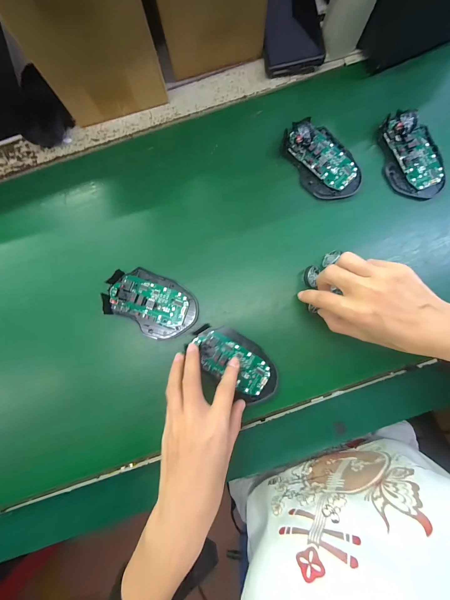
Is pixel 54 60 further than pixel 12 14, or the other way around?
pixel 54 60

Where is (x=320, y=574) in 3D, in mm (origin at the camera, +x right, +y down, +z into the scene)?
(68, 197, 174)

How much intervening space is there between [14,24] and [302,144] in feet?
1.036

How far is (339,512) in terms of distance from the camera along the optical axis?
206mm

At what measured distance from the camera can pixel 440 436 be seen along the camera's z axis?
866 millimetres

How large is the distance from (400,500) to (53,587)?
1724mm

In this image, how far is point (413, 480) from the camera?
0.667 ft

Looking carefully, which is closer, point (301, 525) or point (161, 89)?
point (301, 525)

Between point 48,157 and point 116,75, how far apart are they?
147 millimetres

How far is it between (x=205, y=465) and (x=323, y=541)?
10.6 centimetres

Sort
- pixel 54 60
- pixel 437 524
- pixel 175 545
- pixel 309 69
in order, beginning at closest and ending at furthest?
pixel 437 524
pixel 175 545
pixel 54 60
pixel 309 69

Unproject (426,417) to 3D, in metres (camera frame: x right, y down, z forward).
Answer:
(0.744, 0.432, 0.897)

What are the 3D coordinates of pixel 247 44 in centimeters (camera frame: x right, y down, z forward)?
(3.0, -33.8, 32.2)

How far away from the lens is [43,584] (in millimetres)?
1094

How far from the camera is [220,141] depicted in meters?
0.409

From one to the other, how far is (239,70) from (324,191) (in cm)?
21.3

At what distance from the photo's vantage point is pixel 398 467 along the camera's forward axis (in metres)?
0.222

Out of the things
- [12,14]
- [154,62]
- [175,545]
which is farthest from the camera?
[154,62]

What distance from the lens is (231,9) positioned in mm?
289

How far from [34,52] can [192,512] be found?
47.2cm

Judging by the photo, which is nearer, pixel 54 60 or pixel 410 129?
pixel 54 60

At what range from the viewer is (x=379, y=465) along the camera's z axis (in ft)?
0.780

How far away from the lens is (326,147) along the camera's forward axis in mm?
318
